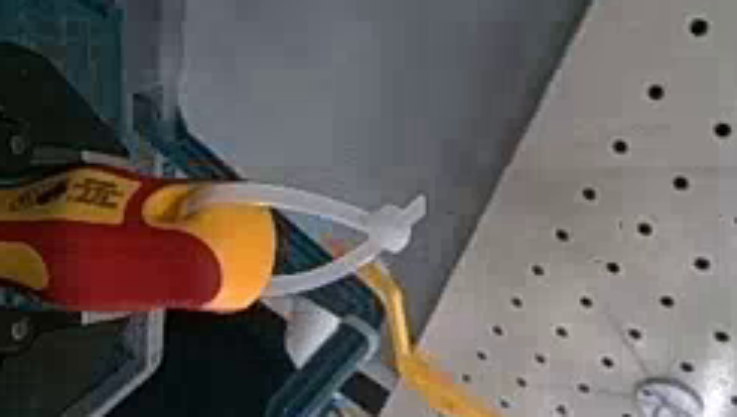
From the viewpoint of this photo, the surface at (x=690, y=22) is 23.6 cm away.
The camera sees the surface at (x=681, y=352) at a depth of 31.1 cm.
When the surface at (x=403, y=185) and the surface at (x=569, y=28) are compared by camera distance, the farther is the surface at (x=403, y=185).
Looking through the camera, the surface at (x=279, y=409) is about 20.2 cm away.
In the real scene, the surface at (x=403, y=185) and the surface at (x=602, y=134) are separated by 16.2 cm, point to point.
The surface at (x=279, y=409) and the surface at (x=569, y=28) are 21.1 cm apart.
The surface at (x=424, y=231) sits 42.9 cm from the camera.
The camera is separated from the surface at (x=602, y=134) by 27.7 cm.
